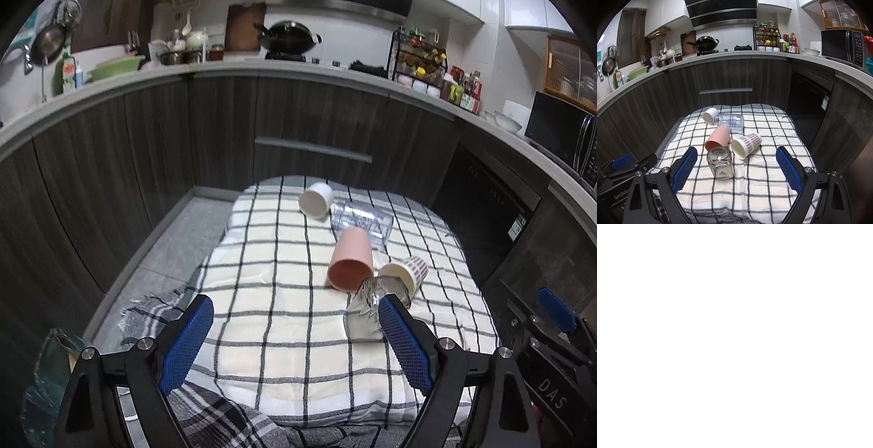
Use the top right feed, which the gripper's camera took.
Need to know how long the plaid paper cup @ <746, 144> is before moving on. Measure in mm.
It comes to about 106 mm.

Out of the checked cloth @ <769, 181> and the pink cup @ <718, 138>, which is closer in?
The checked cloth is closest.

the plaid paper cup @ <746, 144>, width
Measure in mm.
Close to 63 mm.

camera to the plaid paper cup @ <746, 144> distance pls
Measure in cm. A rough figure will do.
Its depth is about 32 cm.

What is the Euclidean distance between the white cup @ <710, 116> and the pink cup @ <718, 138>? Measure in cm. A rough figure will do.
Just about 18 cm.

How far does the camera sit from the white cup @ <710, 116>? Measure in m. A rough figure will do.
Roughly 0.49 m from the viewpoint.

